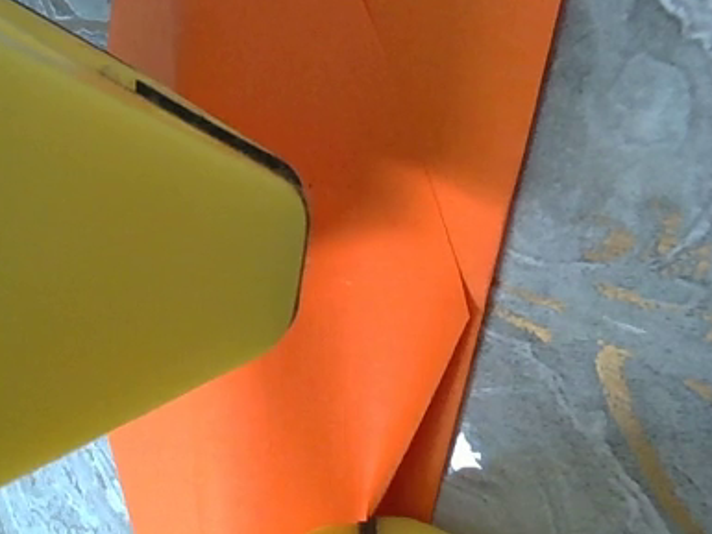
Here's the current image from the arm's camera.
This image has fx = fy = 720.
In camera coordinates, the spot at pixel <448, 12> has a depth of 8 centimeters.
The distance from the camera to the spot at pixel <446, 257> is 9 centimeters.
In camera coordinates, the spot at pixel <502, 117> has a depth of 8 centimeters.
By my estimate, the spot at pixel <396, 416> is 9 centimeters from the camera.
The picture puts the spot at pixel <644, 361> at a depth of 7 centimeters.
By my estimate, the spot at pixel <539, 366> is 8 centimeters from the camera.
